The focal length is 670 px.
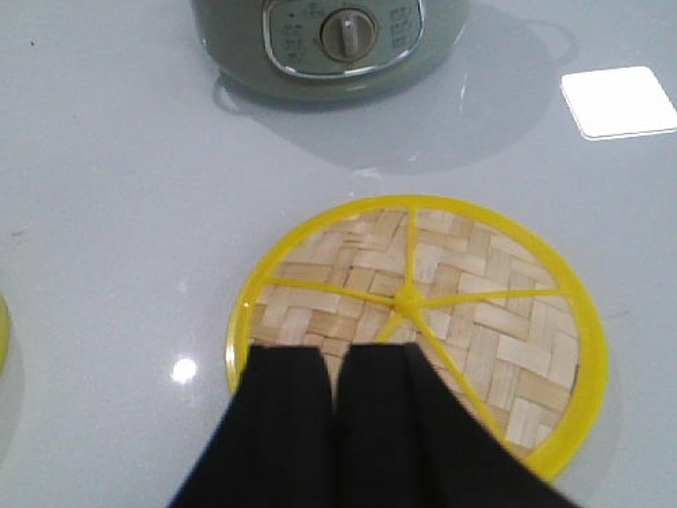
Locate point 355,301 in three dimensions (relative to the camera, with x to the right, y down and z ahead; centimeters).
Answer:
(1.0, 2.8, 40.1)

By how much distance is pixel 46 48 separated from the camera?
0.648 meters

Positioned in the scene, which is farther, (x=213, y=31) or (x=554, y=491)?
(x=213, y=31)

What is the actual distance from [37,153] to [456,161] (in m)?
0.346

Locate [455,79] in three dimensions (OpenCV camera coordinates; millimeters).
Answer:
(102, -151, 573)

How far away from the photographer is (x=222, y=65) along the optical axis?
0.551 metres

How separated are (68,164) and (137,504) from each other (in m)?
0.293

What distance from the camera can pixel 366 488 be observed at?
3.49 inches

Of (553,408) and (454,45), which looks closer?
(553,408)

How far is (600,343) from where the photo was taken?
389mm

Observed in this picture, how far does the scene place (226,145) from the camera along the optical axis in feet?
1.780

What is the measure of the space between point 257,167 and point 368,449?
0.444 meters

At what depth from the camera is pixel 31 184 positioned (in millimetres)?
531

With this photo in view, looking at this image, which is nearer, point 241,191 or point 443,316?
point 443,316

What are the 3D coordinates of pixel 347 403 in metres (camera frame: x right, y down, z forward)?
(0.001, 0.023, 0.107)

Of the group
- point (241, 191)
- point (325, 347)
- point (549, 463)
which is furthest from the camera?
point (241, 191)

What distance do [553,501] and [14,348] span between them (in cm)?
43.0

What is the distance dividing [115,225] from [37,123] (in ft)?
0.514

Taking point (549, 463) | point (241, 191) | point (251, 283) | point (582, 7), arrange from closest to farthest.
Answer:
1. point (549, 463)
2. point (251, 283)
3. point (241, 191)
4. point (582, 7)

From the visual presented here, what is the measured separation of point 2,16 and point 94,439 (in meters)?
0.510

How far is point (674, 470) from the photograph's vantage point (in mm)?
362

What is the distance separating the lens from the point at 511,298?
0.399m

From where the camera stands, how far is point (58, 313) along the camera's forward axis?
451 mm
